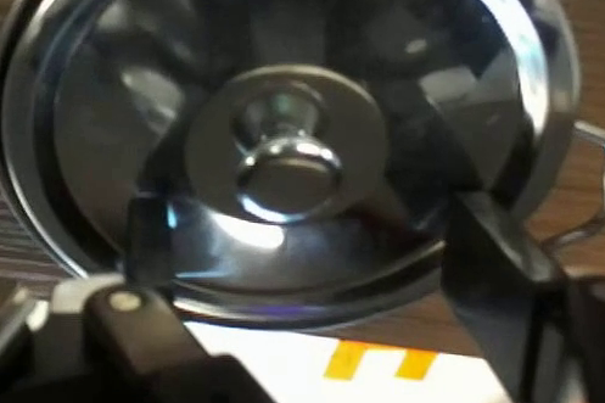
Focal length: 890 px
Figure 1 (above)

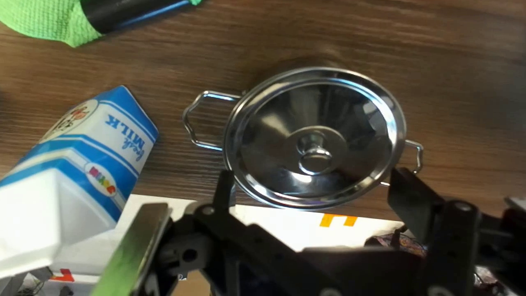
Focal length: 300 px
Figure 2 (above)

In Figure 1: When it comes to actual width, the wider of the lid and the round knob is the lid.
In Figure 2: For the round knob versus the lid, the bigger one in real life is the lid.
